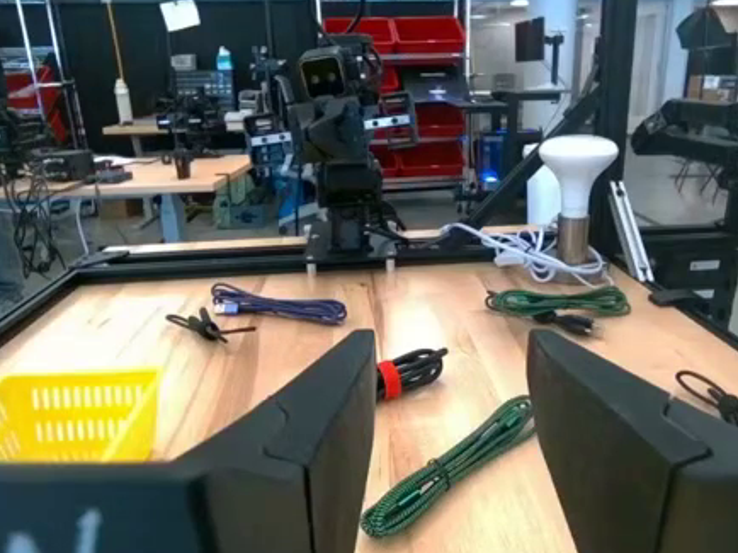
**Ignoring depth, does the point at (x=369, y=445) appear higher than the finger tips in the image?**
No.

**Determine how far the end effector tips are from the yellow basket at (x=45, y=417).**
About 39.9 centimetres straight-line.

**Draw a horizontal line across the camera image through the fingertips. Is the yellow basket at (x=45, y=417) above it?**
No.

